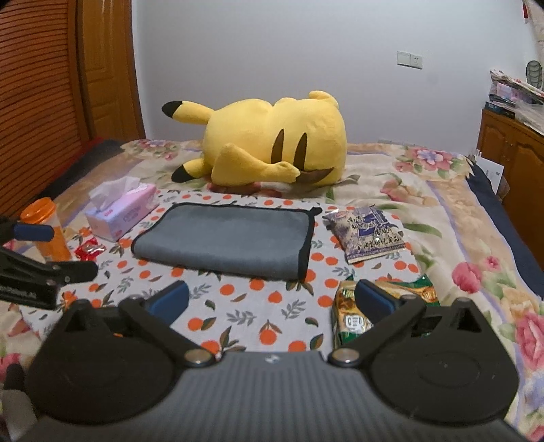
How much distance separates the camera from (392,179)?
669 mm

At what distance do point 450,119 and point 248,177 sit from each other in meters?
1.540

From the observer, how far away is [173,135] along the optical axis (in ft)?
5.959

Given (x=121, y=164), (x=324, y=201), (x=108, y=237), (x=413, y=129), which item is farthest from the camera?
(x=413, y=129)

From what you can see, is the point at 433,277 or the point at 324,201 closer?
the point at 433,277

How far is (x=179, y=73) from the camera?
1517mm

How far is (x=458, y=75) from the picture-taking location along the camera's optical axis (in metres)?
1.086

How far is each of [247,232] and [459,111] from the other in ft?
5.541

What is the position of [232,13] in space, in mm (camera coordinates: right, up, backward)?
(-270, 1373, -1209)

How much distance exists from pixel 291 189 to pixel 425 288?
427 millimetres

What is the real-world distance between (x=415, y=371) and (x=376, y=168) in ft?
2.518

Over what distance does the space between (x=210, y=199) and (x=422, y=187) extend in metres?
0.585

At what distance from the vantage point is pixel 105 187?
1.347ft

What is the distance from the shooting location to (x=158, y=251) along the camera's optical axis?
384 mm

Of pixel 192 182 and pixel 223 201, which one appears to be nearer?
pixel 223 201

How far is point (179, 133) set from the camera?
1.796 m

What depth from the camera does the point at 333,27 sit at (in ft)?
3.812

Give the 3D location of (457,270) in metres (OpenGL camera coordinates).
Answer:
(0.338, -0.089, -0.367)

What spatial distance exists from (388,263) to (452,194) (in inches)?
16.82

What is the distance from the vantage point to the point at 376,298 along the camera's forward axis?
10.2cm

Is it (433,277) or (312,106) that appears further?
(312,106)

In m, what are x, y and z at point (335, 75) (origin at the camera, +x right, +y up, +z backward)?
(0.385, 0.912, -1.346)

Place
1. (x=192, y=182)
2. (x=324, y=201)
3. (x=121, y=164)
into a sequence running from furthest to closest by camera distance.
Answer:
1. (x=121, y=164)
2. (x=192, y=182)
3. (x=324, y=201)
